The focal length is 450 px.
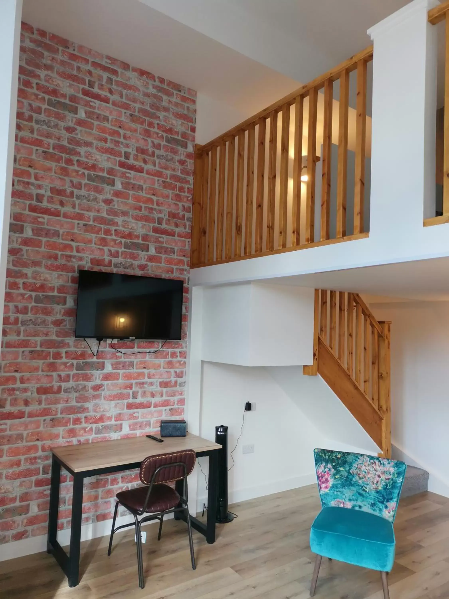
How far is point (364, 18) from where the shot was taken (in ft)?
12.4

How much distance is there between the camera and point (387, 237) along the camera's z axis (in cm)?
230

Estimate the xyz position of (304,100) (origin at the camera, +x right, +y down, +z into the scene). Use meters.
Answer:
(0.82, -2.03, 4.55)

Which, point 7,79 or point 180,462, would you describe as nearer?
point 7,79

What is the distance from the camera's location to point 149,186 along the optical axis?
3.76 metres

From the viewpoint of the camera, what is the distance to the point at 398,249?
2236 millimetres

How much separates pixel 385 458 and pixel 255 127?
2925 mm

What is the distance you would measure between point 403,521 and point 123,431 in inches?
102

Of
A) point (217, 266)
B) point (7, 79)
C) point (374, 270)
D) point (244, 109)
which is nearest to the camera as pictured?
point (7, 79)

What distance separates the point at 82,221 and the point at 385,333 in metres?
2.93

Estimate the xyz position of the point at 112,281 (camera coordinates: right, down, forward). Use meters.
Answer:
(-0.85, -0.14, 3.38)

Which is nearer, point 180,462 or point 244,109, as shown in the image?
point 180,462

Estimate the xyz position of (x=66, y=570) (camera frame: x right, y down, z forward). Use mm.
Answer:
(-1007, 1724, 2834)

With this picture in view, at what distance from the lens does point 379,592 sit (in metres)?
2.83

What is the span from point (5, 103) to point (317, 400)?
11.4ft

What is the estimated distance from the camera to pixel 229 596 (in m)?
2.72

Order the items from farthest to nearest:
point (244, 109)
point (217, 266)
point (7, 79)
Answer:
point (244, 109)
point (217, 266)
point (7, 79)

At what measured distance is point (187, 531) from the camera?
3.59 meters

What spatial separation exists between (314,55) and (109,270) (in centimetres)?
282

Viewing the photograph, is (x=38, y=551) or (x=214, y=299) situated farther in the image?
(x=214, y=299)

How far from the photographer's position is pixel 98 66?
351cm

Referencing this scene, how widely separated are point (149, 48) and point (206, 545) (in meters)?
3.84

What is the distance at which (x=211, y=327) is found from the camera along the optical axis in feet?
12.7
